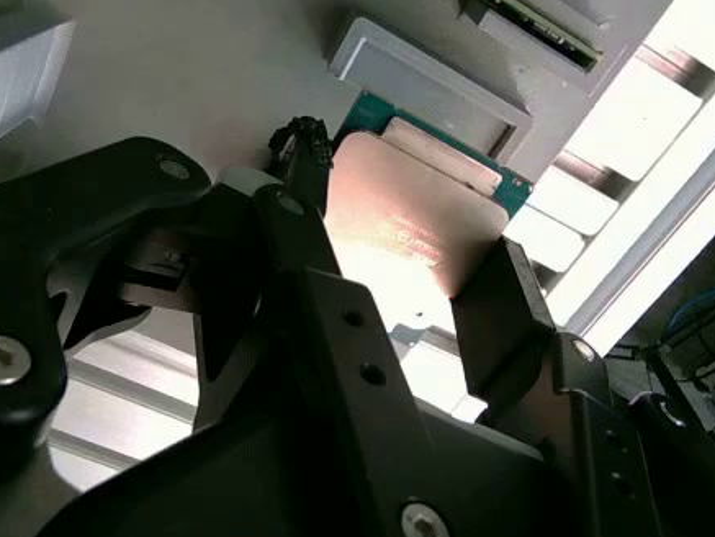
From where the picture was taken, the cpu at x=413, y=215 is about 148mm away.
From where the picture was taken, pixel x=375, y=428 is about 74mm away.
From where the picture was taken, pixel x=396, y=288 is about 158mm away.
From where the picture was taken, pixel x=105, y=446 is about 271mm away.
